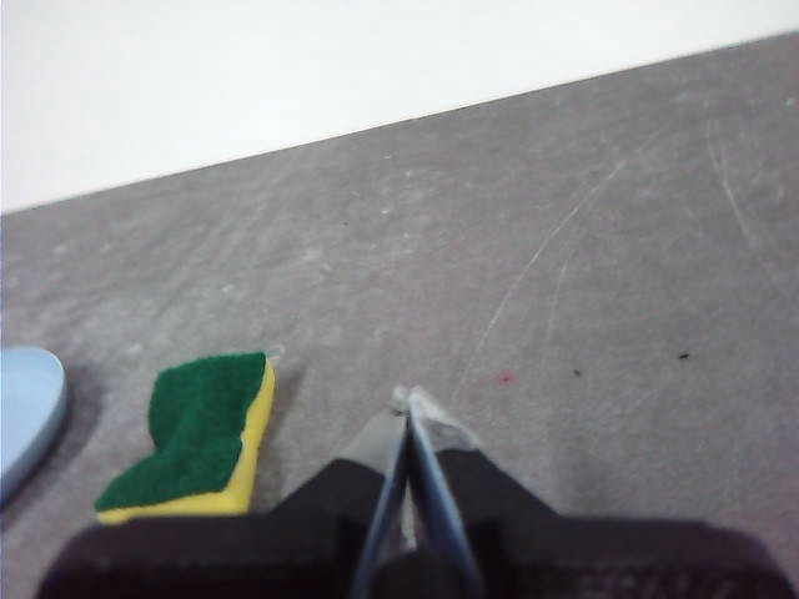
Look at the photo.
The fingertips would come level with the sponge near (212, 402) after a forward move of 144 millimetres.
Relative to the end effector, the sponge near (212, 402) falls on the left.
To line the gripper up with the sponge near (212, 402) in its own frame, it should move 104 millimetres to the left and 88 millimetres down.
